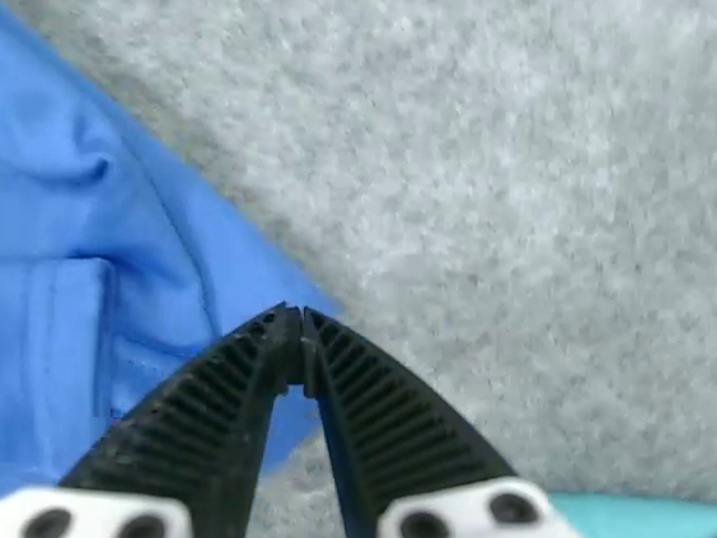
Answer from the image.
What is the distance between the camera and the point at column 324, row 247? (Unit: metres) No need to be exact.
Approximately 0.17 m.
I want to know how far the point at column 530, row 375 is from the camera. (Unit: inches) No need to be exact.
The depth is 7 in.
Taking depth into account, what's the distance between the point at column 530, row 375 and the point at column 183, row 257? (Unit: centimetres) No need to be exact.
Close to 11 cm.
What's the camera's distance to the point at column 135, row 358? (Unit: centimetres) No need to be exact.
The camera is 15 cm from the point at column 135, row 358.
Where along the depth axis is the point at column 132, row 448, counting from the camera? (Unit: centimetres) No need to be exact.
Estimated at 9 cm.
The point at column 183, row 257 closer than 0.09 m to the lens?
Nope.
